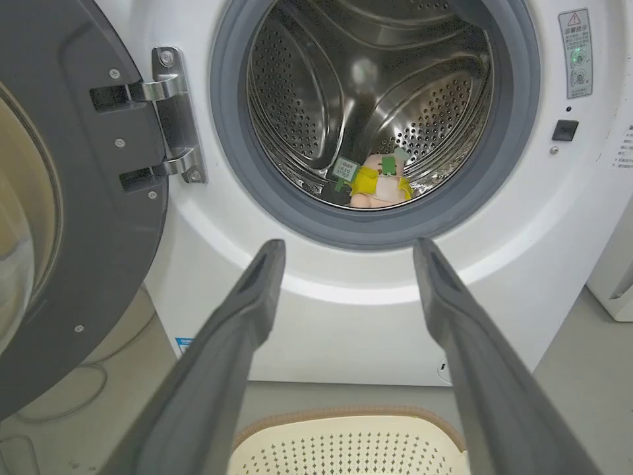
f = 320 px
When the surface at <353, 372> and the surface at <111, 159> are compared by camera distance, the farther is the surface at <353, 372>.
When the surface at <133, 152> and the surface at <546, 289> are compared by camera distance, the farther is the surface at <546, 289>.
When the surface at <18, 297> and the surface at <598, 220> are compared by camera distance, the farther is the surface at <598, 220>.
